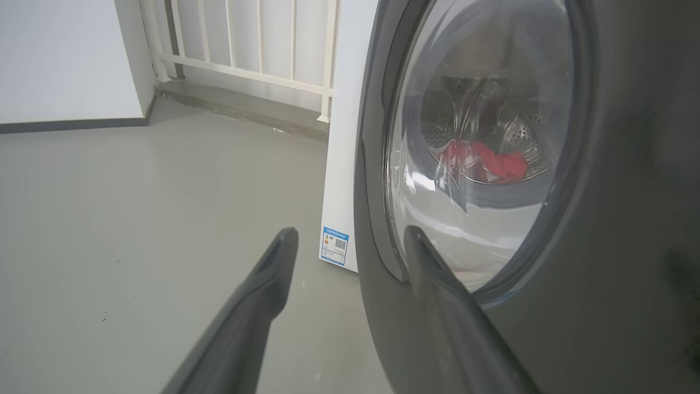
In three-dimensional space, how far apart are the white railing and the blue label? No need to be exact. roughly 110 cm
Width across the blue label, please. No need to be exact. Somewhere near 7 cm.
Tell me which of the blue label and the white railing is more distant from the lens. The white railing sits farther back.
